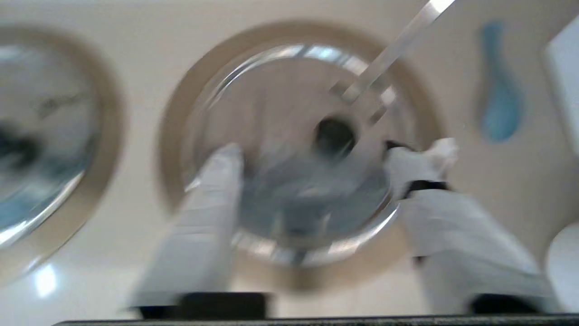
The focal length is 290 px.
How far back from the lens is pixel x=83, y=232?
Maybe 12.1 in.
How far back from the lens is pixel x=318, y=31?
Maybe 14.0 in.
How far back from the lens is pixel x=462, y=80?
Maybe 13.1 in.
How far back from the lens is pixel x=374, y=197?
Maybe 11.3 in.
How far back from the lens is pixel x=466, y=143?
Maybe 12.3 in.
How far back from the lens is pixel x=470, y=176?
Maybe 12.0 in.
